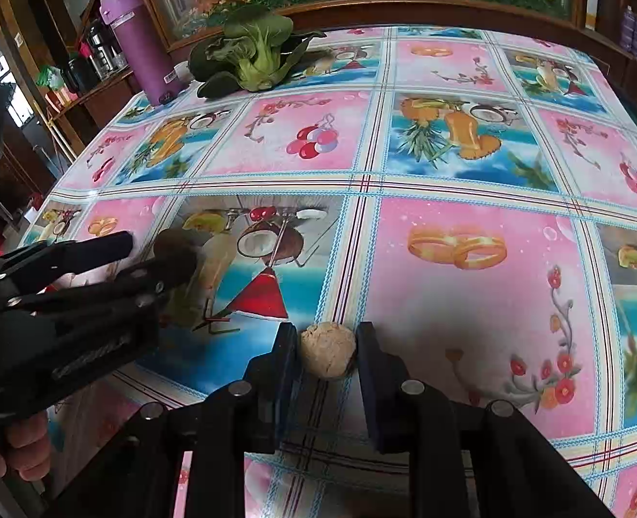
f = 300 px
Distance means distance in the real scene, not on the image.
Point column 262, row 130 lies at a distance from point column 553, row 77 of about 35.4 cm.
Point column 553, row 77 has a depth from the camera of 22.6 cm.
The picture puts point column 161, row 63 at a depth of 34.1 cm.
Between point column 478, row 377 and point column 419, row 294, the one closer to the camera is point column 478, row 377.
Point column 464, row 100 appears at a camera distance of 22.1 cm.
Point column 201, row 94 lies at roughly 30.5 cm from the camera.
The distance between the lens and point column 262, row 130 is 24.5 cm.
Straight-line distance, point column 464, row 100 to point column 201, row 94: 29.5 cm.
